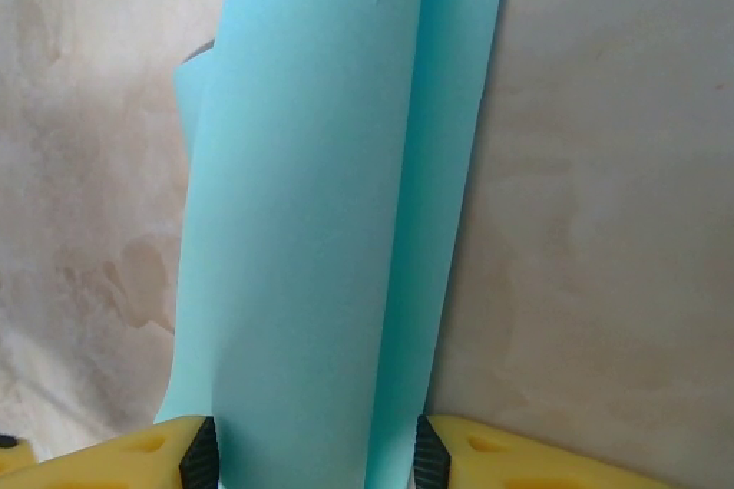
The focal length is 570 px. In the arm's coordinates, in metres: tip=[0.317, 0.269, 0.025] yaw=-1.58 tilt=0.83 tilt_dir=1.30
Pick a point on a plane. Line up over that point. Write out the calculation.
Plane: at (329, 168)
Where the gripper would land: (318, 444)
Gap right in the picture ≈ 0.008 m
Gap up in the picture ≈ 0.047 m
Picture right, in the arm's axes = (cos(yaw), sin(yaw)) = (cos(-1.58), sin(-1.58)) = (-0.009, -1.000)
Picture up, in the arm's axes = (-sin(yaw), cos(yaw)) = (1.000, -0.009)
Move = gap right × picture right + gap up × picture up = 0.008 × (-0.009, -1.000) + 0.047 × (1.000, -0.009) = (0.047, -0.008) m
Goal = tip + move = (0.317, 0.269) + (0.047, -0.008) = (0.364, 0.261) m
Distance to move = √(0.047² + (-0.008)²) = 0.048 m
Lined up already (within 0.02 m)? 0.048 ≥ 0.02, so no
